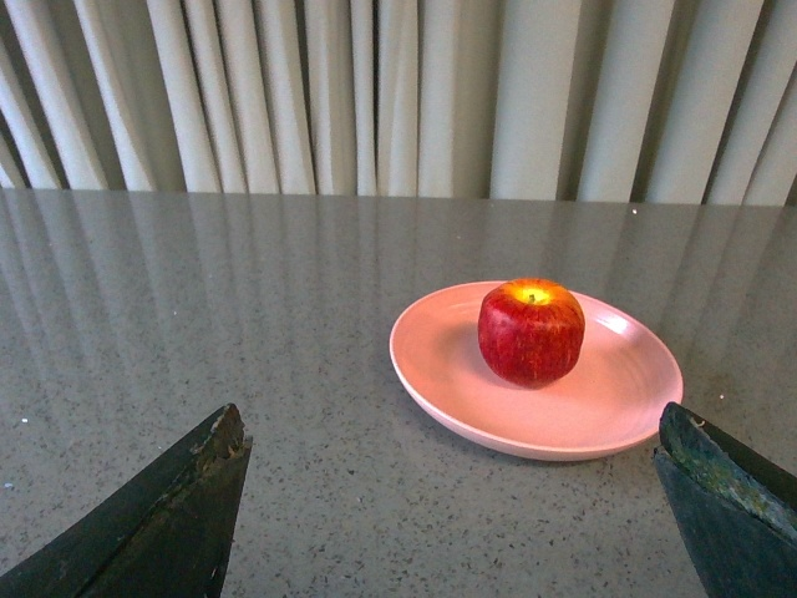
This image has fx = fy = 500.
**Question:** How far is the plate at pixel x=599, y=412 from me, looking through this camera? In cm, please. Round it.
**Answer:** 33 cm

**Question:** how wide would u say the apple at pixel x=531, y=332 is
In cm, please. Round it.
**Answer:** 7 cm

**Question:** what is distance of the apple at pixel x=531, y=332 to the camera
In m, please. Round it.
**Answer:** 0.31 m

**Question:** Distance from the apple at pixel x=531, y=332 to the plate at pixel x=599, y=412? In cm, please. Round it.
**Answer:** 8 cm

